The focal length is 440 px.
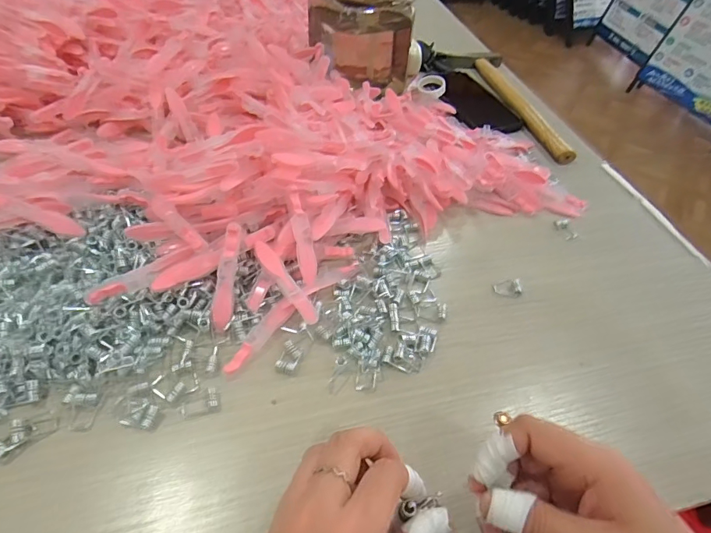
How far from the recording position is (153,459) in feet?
0.883

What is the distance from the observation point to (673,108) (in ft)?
7.012

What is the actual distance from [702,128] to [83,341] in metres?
2.441

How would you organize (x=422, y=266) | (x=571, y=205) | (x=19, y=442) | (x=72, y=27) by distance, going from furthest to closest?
(x=72, y=27), (x=571, y=205), (x=422, y=266), (x=19, y=442)

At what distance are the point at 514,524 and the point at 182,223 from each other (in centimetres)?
28.5

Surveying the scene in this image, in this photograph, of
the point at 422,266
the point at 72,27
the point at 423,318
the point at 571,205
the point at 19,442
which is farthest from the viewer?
the point at 72,27

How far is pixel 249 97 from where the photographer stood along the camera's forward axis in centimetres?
46.2

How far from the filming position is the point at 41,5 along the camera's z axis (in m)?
0.496

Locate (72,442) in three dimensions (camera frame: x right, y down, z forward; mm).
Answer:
(-169, 105, 272)

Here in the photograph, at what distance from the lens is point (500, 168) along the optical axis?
446 mm

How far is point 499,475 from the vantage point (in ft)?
0.755

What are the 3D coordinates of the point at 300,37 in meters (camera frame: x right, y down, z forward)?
(-0.070, -0.295, 0.575)

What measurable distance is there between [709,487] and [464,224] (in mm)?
268

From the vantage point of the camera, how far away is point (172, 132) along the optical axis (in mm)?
466

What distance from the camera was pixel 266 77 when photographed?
47.0 centimetres

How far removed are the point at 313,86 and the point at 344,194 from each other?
16.7 cm

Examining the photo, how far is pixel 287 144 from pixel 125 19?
0.952 feet

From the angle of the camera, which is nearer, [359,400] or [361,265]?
[359,400]

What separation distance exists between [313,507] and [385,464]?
4.1cm

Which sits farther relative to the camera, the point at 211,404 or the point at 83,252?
the point at 83,252

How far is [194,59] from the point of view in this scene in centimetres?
49.8

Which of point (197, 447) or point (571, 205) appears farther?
point (571, 205)

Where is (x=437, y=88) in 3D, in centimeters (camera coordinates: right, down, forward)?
(11.1, -23.9, 59.1)
